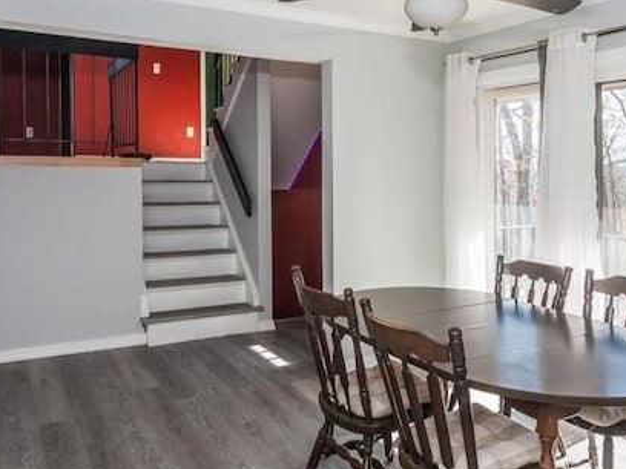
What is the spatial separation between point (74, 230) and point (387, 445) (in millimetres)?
3169

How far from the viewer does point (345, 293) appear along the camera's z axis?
2291 mm

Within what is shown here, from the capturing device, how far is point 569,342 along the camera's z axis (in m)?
2.29

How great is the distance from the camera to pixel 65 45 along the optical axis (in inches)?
180

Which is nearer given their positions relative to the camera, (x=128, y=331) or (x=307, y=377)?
(x=307, y=377)

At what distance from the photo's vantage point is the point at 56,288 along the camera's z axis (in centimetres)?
482

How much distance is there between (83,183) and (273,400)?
2420 millimetres

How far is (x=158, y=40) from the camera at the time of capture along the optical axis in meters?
3.54

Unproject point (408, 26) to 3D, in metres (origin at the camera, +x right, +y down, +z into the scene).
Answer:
(0.67, -1.44, 4.28)

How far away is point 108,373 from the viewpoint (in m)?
4.35

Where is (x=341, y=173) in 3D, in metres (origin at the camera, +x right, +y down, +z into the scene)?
(0.19, -0.41, 4.21)

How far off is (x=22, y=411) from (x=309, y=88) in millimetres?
3732

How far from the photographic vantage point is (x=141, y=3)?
3.46 meters

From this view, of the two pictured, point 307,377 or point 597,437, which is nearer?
point 597,437

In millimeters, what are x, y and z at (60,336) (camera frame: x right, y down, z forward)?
(-1957, 793, 4842)

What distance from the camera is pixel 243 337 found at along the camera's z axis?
5237mm

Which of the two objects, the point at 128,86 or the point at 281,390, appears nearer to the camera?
the point at 281,390

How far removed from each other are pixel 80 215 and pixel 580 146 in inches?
144

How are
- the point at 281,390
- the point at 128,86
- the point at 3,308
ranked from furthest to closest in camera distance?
the point at 128,86 → the point at 3,308 → the point at 281,390

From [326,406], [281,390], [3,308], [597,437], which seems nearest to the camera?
[326,406]

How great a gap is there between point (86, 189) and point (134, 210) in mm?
403

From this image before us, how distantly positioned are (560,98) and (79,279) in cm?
372

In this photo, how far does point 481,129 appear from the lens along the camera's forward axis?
436 cm
